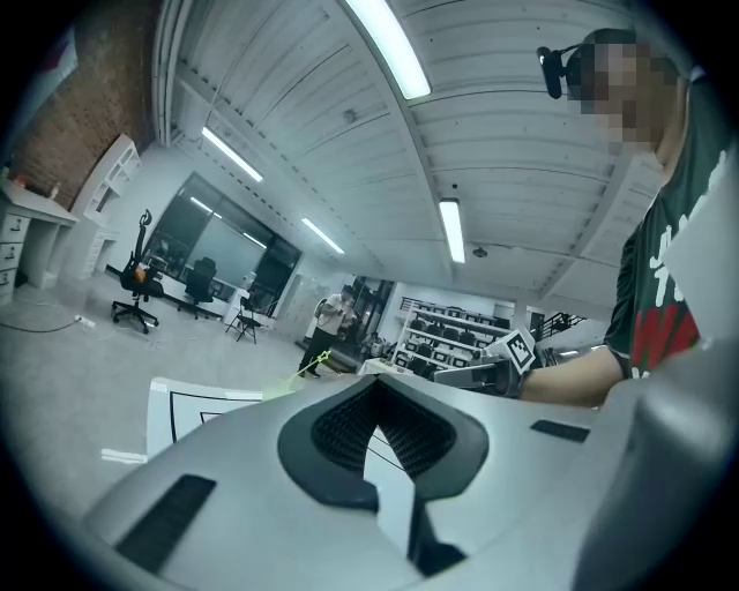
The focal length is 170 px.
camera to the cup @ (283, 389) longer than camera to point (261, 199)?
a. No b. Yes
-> a. No
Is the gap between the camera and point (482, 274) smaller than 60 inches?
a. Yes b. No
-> b. No
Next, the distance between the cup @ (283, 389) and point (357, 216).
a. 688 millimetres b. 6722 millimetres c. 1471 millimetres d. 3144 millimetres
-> d. 3144 millimetres
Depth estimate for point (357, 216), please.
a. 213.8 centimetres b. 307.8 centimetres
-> b. 307.8 centimetres
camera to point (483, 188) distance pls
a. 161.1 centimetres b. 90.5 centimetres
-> a. 161.1 centimetres
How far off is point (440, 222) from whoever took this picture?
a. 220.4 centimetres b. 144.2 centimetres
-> a. 220.4 centimetres
